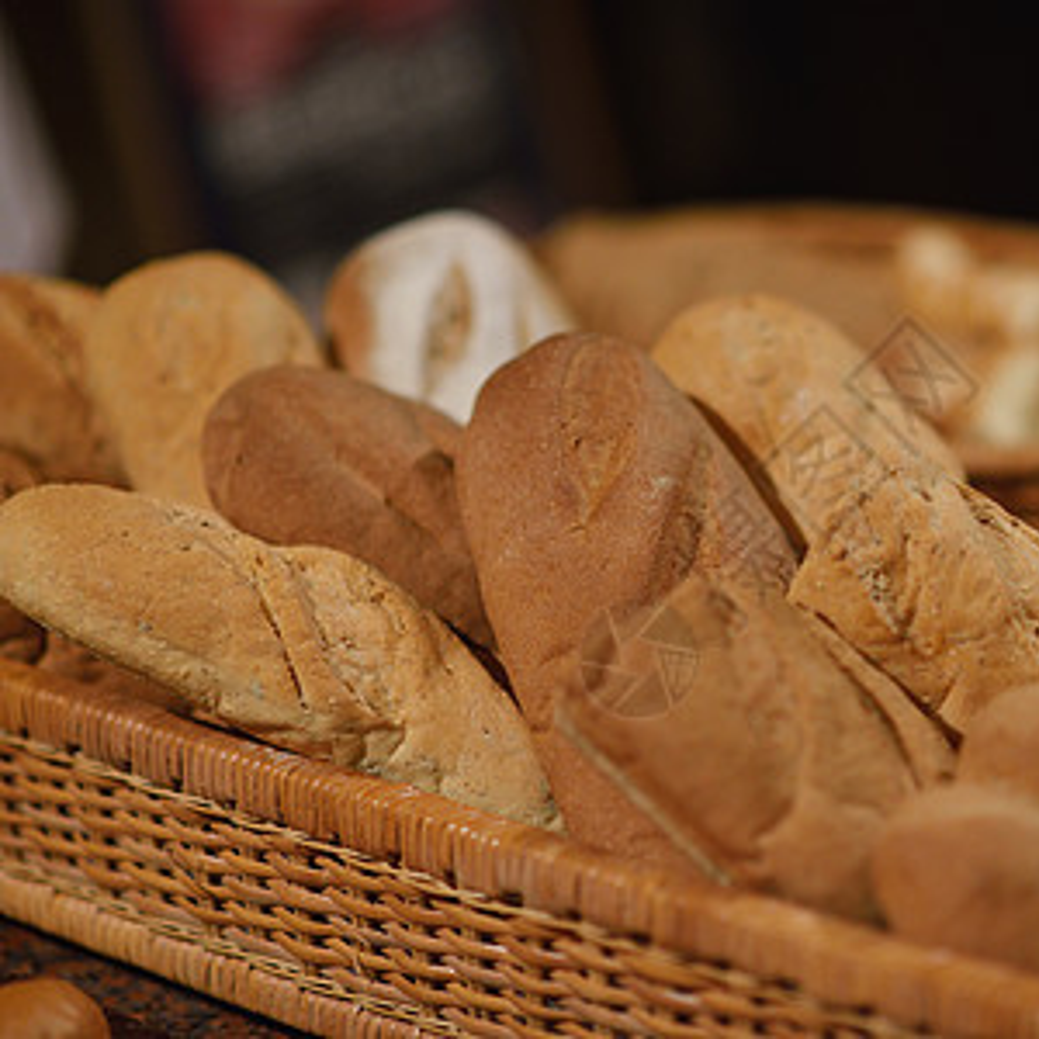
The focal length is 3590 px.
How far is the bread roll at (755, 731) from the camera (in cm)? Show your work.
Edges: (584, 658), (880, 914)
Real size: about 10.3 cm
Size in pixels = sqrt((880 - 584)^2 + (914 - 658)^2) = 391 px
Depth = focal length * real size / size in pixels = 3590 * 10.3 / 391 = 94.6 cm
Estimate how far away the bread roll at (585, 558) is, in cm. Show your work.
Edges: (497, 368), (696, 868)
Real size: about 15.7 cm
Size in pixels = sqrt((696 - 497)^2 + (868 - 368)^2) = 538 px
Depth = focal length * real size / size in pixels = 3590 * 15.7 / 538 = 104.8 cm
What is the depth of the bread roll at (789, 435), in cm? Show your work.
Edges: (653, 347), (965, 482)
Real size: about 10.7 cm
Size in pixels = sqrt((965 - 653)^2 + (482 - 347)^2) = 340 px
Depth = focal length * real size / size in pixels = 3590 * 10.7 / 340 = 113.0 cm
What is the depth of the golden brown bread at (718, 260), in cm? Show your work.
Edges: (548, 274), (889, 278)
Real size: about 14.3 cm
Size in pixels = sqrt((889 - 548)^2 + (278 - 274)^2) = 341 px
Depth = focal length * real size / size in pixels = 3590 * 14.3 / 341 = 150.5 cm
